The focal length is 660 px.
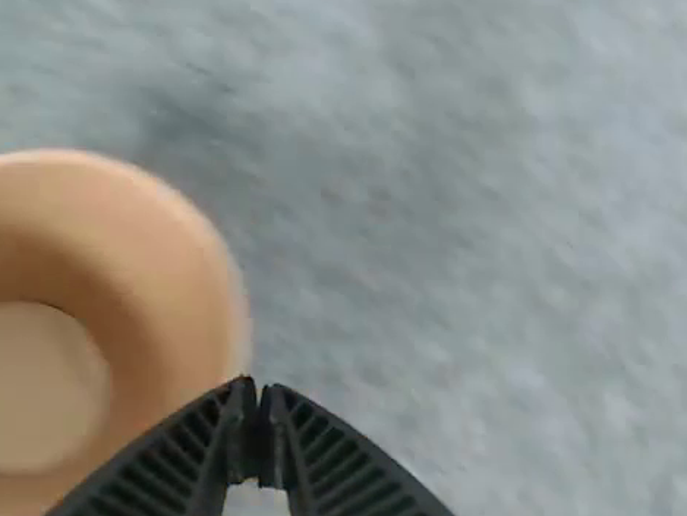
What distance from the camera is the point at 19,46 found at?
0.649 ft

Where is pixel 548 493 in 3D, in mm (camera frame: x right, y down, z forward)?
(85, 98, 283)

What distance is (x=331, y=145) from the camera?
0.785 feet

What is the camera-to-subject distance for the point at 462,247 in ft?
0.859

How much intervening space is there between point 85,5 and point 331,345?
13.9 cm

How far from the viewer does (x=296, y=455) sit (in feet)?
0.350

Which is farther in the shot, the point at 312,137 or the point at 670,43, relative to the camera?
the point at 670,43

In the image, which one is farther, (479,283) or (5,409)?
(479,283)

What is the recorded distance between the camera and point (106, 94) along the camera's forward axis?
0.209 meters

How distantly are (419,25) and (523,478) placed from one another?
7.22 inches

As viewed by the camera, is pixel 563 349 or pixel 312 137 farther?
pixel 563 349

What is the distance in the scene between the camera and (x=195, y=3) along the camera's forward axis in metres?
0.218

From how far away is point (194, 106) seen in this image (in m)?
0.220

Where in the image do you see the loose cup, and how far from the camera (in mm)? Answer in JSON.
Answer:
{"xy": [19, 339], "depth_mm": 194}

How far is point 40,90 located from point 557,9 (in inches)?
7.68

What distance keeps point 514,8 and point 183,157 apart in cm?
14.1

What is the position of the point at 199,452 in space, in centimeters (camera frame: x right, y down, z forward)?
(-2.4, 3.2, 10.7)

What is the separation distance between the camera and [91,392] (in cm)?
20.3
